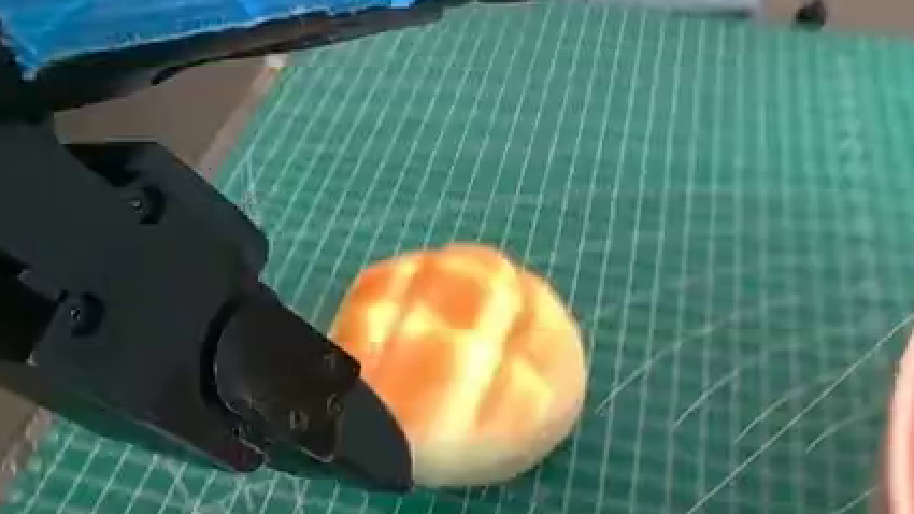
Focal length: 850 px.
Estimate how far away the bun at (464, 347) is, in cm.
25.1
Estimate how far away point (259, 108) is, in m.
0.381
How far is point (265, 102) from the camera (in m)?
0.383
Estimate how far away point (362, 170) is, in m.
0.351
